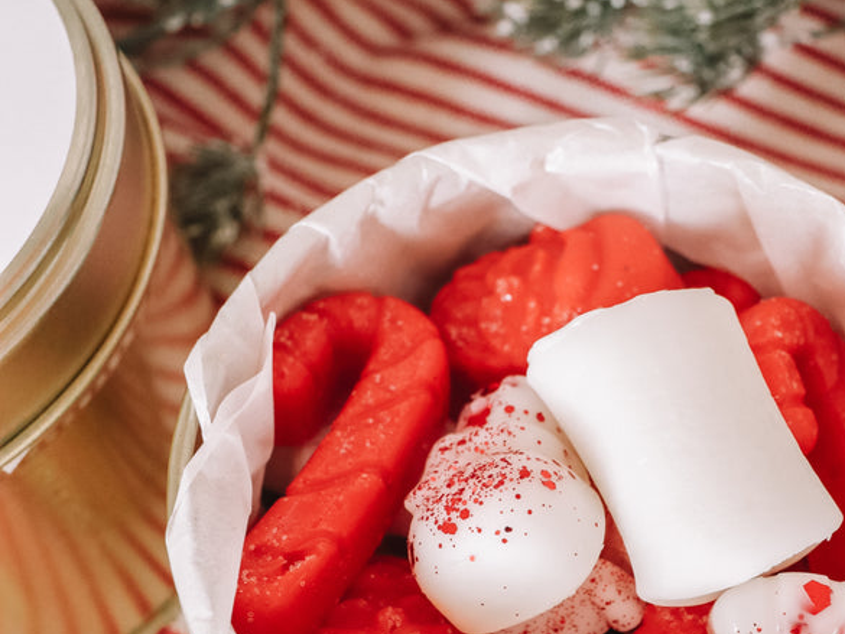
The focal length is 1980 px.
> Could you estimate how far the white marshmallow wax melt at (683, 442) is from the camera?
(A) 125 millimetres
(B) 184 millimetres
(C) 85 millimetres
B
> How long is the white marshmallow wax melt at (683, 442), as best you can tell?
(A) 29 millimetres
(B) 14 millimetres
A
> Hey, how wide's the white marshmallow wax melt at (683, 442) in mm?
18 millimetres
